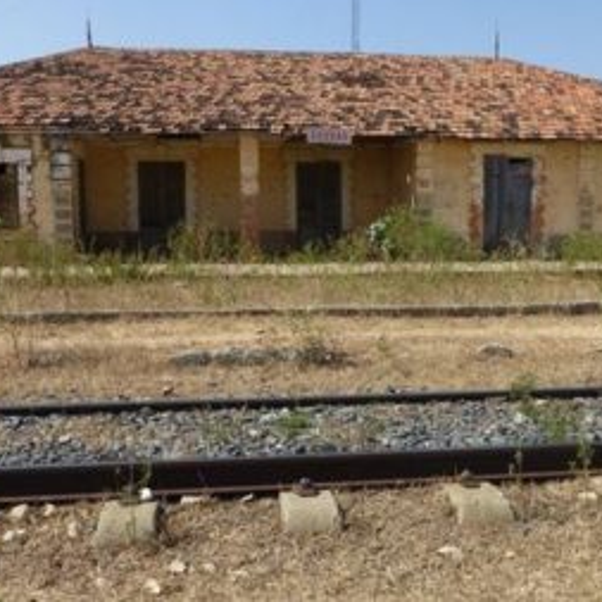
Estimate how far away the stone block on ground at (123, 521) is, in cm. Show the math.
Endpoints: (95, 525), (162, 525)
Physical size ≈ 29.5 cm
Size in the image = 162 - 95 = 67 px
Focal length ≈ 970 px
Distance from the camera = focal length * physical size / size in the image = 970 * 29.5 / 67 = 427.1 cm
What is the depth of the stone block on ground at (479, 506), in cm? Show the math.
Endpoints: (449, 504), (511, 502)
Physical size ≈ 28.6 cm
Size in the image = sqrt((511 - 449)^2 + (504 - 502)^2) = 62 px
Distance from the camera = focal length * physical size / size in the image = 970 * 28.6 / 62 = 447.5 cm
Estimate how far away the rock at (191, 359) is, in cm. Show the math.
Endpoints: (170, 360), (212, 358)
Physical size ≈ 39.8 cm
Size in the image = sqrt((212 - 170)^2 + (360 - 358)^2) = 42 px
Distance from the camera = focal length * physical size / size in the image = 970 * 39.8 / 42 = 919.2 cm
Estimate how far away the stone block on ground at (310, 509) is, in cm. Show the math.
Endpoints: (279, 512), (341, 512)
Physical size ≈ 28.0 cm
Size in the image = 341 - 279 = 62 px
Distance from the camera = focal length * physical size / size in the image = 970 * 28.0 / 62 = 438.1 cm
